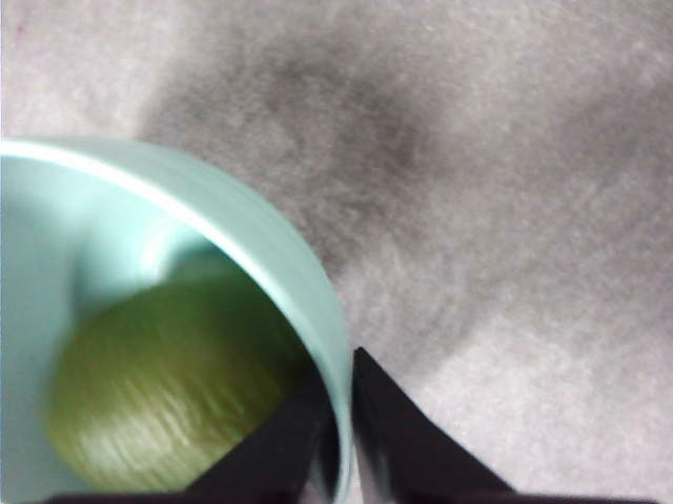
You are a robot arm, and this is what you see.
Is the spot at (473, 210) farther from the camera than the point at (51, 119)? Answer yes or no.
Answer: no
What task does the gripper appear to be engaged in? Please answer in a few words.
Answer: Handling a bowl or its contents.
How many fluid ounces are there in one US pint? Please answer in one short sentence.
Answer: There are 16 US fluid ounces in one US pint.
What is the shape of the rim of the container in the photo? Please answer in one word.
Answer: Curved
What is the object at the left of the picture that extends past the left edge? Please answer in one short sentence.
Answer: It is a pale teal bowl with a green object inside it.
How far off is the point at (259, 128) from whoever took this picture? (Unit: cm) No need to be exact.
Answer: 14 centimeters
